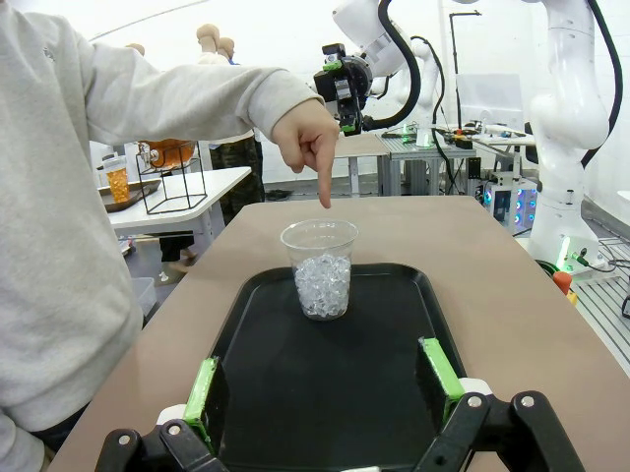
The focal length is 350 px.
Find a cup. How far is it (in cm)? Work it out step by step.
Pixel: (318, 265)
Opposite edges: (319, 219), (319, 320)
Size in pixels = 320 − 219 = 101 px
Physical size ≈ 12.7 cm
Depth = focal length × physical size / size in pixels = 350 × 12.7 / 101 = 44.0 cm
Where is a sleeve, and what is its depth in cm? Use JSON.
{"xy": [136, 102], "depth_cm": 40.5}
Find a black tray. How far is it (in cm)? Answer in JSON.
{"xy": [327, 398], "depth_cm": 32.4}
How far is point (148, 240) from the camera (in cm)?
297.7
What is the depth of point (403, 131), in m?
2.88
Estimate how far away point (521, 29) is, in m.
3.30
